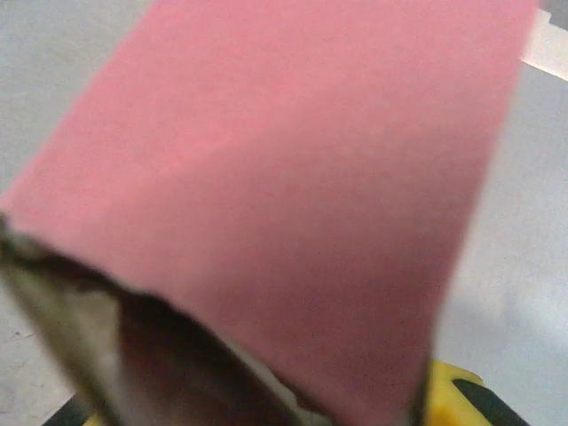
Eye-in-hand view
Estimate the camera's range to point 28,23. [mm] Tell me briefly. Point 28,23 sits 163 mm from the camera.
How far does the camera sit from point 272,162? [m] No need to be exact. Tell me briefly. Measured from the camera, point 272,162 is 0.17 m away.
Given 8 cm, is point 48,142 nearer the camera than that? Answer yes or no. No
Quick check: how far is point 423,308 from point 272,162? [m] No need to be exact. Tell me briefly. The distance separating point 423,308 and point 272,162 is roughly 0.10 m.
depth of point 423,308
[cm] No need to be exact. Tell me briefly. The camera sees point 423,308 at a depth of 15 cm.
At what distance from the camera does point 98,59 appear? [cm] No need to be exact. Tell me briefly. Relative to the camera, point 98,59 sits at a depth of 16 cm.
